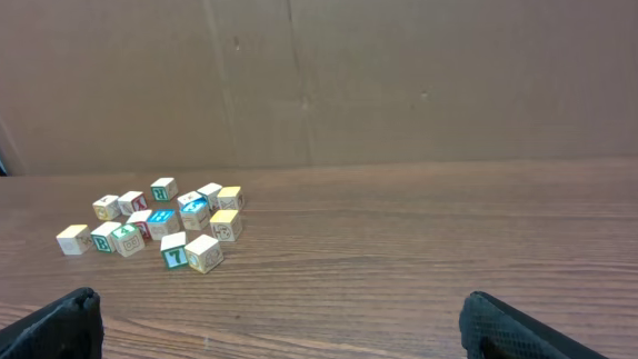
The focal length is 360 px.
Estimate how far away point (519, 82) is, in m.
0.51
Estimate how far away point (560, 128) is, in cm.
51.8
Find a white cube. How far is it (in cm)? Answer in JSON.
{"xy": [73, 238], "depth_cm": 49.0}
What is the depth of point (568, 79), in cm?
48.9
